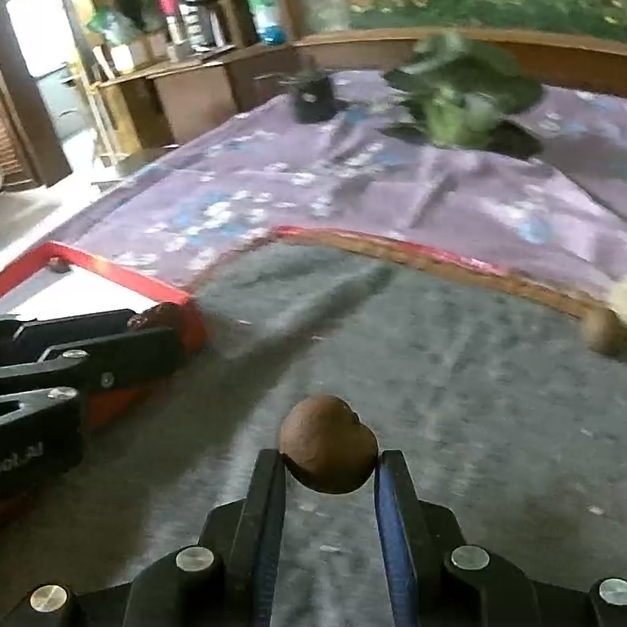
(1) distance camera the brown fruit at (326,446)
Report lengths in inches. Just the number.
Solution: 4.4
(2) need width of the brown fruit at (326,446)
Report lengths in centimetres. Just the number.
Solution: 2.5
